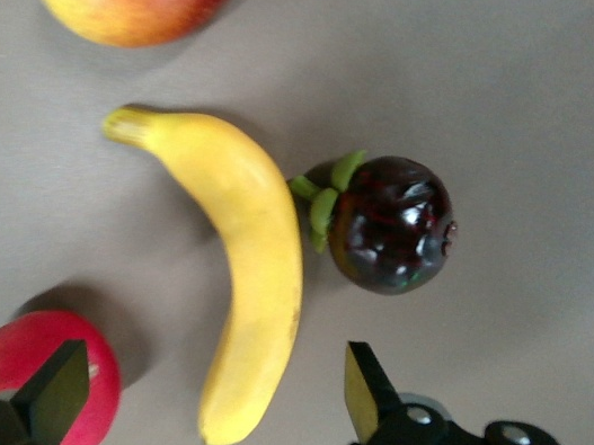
Question: If the dark purple fruit @ (391, 231) were exchanged with the banana, would the dark purple fruit @ (391, 231) have to travel leftward in the camera's view?
Answer: yes

Question: Answer false or true: the banana is to the right of the dark purple fruit @ (391, 231).
Answer: false

Question: If a level laser beam moves downward across the image from its top, which of the banana or the dark purple fruit @ (391, 231) does it cross first?
Answer: the banana

